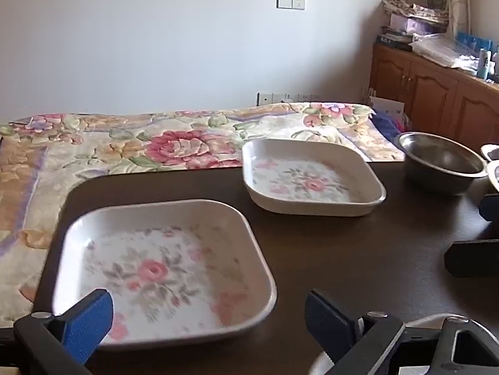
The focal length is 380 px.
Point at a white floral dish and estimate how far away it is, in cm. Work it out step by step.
Pixel: (183, 269)
Edges: (55, 283), (266, 263)
Size in the image = √((266 - 55)² + (283 - 263)²) = 212 px
True size ≈ 15.3 cm
Distance = focal length · true size / size in the image = 380 · 15.3 / 212 = 27.4 cm
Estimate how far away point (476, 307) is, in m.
0.24
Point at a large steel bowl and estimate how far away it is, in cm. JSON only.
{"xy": [434, 167], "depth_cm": 36.6}
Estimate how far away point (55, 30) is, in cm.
170.5
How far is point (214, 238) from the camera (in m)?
0.32
